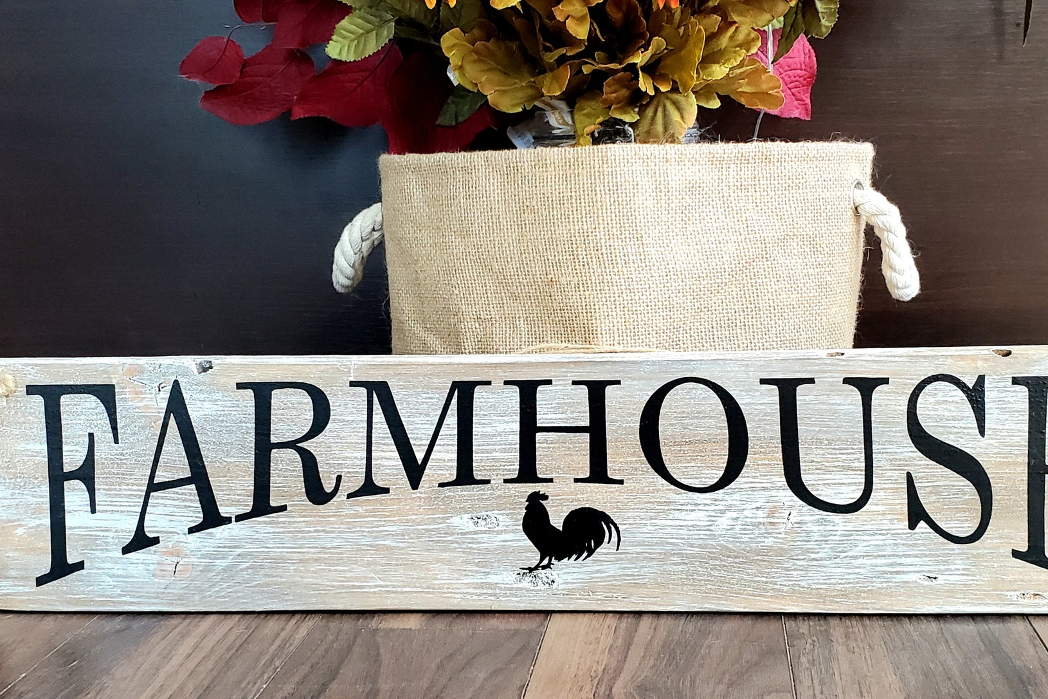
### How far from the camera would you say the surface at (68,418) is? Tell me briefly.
825 millimetres.

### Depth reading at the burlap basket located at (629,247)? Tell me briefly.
The camera is 810 millimetres from the burlap basket located at (629,247).

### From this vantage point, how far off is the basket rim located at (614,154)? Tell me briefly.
Roughly 805 millimetres from the viewpoint.

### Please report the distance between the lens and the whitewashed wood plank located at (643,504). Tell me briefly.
802 millimetres, roughly.

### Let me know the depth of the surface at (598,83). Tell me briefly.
852 millimetres or so.

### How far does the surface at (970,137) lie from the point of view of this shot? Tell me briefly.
I'd say 1069 millimetres.

